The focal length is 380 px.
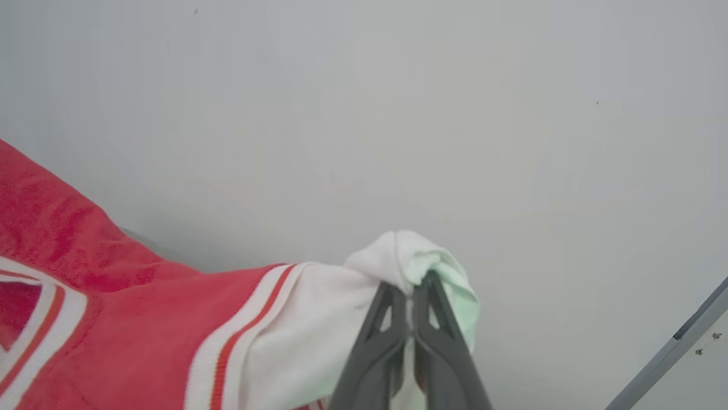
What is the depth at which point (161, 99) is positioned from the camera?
0.60m

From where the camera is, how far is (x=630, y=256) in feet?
1.38

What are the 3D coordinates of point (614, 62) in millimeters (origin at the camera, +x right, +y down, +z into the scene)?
(250, -143, 353)

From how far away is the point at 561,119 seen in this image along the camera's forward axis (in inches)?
15.39

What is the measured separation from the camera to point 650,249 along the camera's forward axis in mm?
405

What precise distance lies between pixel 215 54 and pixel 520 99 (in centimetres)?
40.6

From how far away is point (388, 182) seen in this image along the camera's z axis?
0.51 m

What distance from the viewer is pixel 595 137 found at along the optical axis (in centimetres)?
38.3

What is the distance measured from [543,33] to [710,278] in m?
0.34

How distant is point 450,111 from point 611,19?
182 mm

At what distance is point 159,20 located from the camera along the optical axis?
0.55 m

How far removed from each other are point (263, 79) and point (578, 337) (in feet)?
1.85

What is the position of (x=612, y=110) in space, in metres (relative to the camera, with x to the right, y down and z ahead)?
(0.259, -0.099, 0.368)

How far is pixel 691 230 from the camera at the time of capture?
0.38 m

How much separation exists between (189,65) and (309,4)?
0.703 feet

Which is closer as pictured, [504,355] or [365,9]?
[365,9]

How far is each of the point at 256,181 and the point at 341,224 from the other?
5.93 inches

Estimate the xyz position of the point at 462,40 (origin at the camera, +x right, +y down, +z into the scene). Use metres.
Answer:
(0.107, -0.178, 0.403)

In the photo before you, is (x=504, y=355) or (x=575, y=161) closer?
(x=575, y=161)

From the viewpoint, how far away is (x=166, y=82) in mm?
583

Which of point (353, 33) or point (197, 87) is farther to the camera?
point (197, 87)
